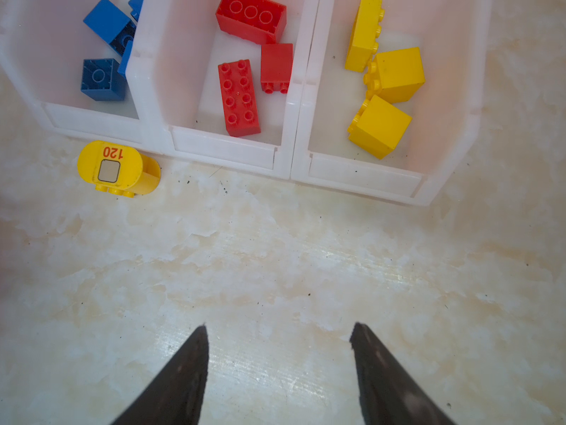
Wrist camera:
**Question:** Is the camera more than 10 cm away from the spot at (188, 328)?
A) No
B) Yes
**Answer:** B

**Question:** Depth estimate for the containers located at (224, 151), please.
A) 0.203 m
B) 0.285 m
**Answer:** A

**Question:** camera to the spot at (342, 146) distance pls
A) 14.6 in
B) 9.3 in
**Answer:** B

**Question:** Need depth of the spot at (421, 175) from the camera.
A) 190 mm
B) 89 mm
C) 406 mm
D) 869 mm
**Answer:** A

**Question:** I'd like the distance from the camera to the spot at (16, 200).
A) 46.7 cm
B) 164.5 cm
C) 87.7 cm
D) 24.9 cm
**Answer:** D

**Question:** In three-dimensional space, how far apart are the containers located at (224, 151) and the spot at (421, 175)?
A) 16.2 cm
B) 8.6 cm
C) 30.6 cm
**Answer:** A

